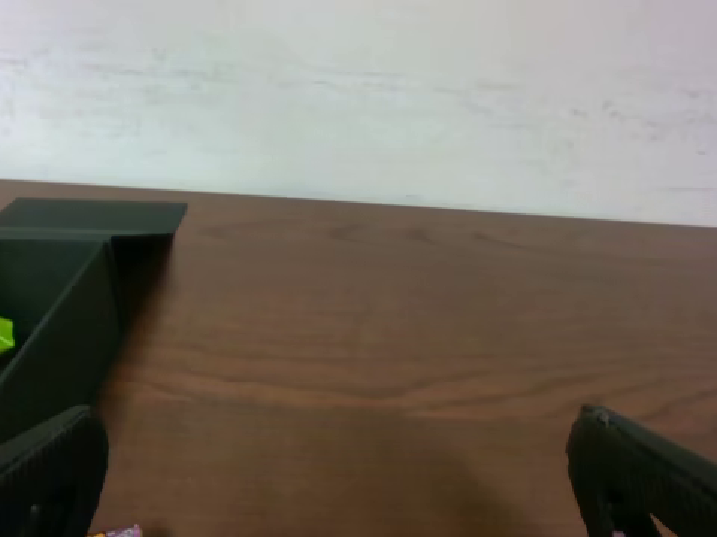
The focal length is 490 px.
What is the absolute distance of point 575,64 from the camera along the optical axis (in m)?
0.546

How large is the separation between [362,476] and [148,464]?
123 millimetres

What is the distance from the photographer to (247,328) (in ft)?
1.253

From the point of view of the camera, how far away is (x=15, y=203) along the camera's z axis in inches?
20.88

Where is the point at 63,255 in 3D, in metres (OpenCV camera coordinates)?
(-0.207, -0.009, 0.327)

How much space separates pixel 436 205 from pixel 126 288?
0.384m

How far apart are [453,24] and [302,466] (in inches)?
18.46

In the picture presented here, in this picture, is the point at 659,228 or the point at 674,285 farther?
the point at 659,228

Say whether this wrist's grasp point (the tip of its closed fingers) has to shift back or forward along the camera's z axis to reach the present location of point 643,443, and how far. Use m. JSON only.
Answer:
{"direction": "back", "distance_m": 0.017}

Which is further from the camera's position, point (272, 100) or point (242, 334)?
point (272, 100)

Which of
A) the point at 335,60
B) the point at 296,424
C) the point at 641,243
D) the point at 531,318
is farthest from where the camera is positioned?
the point at 641,243

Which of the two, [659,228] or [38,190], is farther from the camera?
[659,228]

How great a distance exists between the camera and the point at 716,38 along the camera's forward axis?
53.6 centimetres

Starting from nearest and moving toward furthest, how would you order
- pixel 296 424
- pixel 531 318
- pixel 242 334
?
pixel 296 424, pixel 242 334, pixel 531 318

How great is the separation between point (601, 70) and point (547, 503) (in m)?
0.475

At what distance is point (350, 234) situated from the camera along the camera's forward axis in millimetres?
539

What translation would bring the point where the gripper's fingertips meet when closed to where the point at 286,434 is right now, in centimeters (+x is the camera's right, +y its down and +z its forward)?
(-3.9, 6.9, 20.4)

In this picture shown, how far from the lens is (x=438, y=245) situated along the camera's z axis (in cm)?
53.7

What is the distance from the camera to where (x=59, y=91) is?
549 mm

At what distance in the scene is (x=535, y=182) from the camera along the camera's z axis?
0.614 meters

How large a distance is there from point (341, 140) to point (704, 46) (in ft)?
1.330

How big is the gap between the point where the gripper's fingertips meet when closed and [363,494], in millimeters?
197

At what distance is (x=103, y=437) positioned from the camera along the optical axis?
0.094 metres

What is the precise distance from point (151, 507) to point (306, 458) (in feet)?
0.288

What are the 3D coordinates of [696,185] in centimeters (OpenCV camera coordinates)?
(41.7, -10.3, 61.9)

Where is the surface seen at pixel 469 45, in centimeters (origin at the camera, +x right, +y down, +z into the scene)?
(12.1, -24.4, 53.4)

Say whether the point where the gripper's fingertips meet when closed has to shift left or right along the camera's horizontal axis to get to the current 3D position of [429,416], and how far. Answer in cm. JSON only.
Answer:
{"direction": "right", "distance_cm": 5.2}
